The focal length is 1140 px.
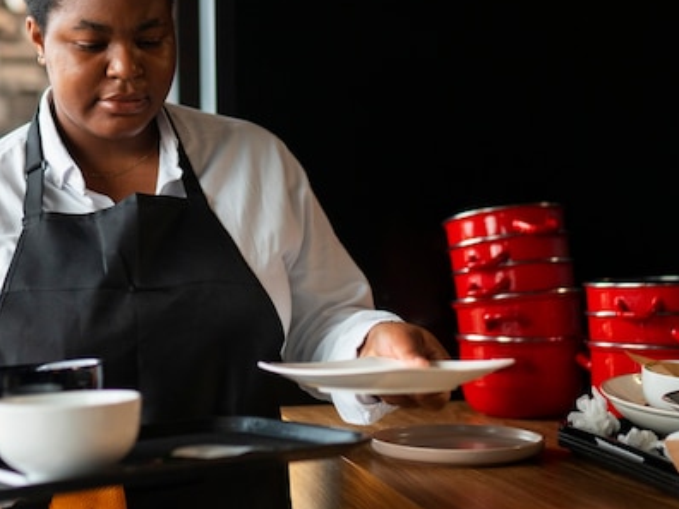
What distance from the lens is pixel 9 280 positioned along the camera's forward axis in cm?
150

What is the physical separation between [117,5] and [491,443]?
0.78 meters

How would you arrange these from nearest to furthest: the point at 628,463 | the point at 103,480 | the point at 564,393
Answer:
the point at 103,480 → the point at 628,463 → the point at 564,393

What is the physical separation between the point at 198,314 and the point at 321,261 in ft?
0.80

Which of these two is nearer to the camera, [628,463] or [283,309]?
[628,463]

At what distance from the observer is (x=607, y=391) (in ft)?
5.14

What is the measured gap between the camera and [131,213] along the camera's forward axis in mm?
1531

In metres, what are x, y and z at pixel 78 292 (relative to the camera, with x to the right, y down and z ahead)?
(-0.35, 0.05, 1.51)

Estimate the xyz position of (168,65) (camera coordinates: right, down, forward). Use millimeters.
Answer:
(-229, -253, 1519)

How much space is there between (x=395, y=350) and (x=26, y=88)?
561 centimetres

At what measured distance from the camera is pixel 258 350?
1570mm

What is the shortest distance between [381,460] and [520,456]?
0.19 metres

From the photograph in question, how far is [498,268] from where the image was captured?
200 cm

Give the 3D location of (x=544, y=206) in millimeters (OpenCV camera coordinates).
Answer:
(357, -84, 1989)

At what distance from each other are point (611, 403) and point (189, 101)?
2254 mm

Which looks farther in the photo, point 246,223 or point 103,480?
point 246,223

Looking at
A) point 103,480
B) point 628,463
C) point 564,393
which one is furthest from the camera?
point 564,393

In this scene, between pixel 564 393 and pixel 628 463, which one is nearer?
pixel 628 463

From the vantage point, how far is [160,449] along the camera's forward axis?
117 centimetres

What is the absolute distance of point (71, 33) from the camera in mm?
1483

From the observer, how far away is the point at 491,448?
151 cm

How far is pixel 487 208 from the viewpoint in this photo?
2.14 m

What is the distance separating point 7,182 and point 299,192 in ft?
1.38
